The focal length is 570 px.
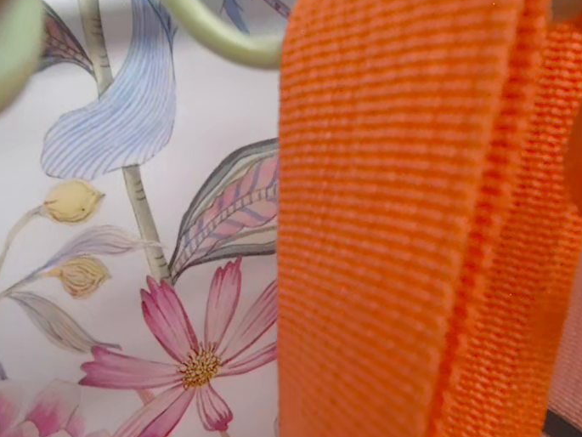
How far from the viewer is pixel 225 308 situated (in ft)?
0.867

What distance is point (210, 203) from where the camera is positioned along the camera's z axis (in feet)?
0.866

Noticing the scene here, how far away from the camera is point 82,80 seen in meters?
0.235

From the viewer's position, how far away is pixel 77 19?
0.770 feet

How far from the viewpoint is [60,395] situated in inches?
8.69

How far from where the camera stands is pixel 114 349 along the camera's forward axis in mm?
234

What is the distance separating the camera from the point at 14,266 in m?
0.215

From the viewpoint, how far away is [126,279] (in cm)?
24.0
